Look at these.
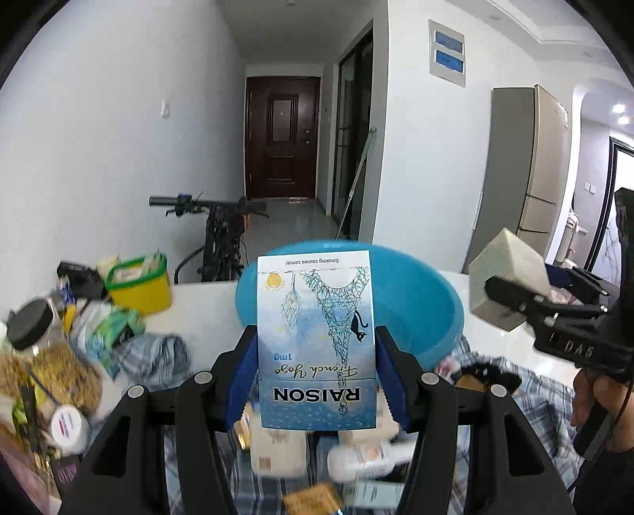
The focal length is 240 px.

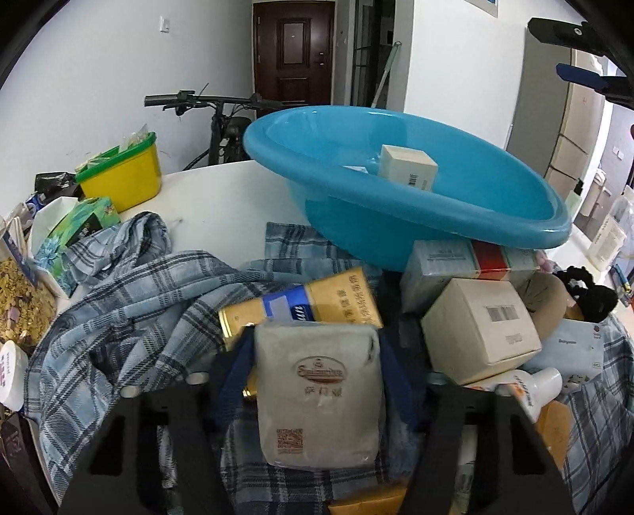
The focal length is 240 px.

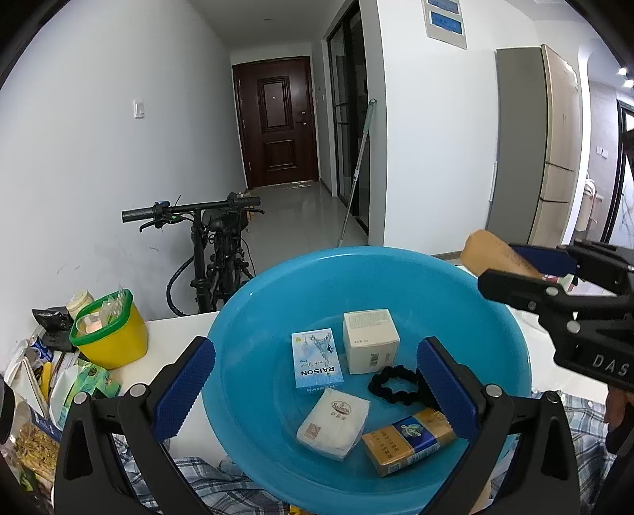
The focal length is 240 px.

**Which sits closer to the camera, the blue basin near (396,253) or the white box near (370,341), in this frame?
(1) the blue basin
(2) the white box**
(2)

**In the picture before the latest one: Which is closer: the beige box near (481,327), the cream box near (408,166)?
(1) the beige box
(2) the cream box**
(1)

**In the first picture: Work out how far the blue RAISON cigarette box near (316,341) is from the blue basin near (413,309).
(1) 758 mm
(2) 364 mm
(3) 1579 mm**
(2)

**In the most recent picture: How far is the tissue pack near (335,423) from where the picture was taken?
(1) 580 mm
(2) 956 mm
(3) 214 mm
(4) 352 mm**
(3)

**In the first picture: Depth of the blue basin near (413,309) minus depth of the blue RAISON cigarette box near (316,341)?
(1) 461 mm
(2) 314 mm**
(2)

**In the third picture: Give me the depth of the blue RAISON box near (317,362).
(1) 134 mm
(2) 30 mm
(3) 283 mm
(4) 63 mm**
(3)

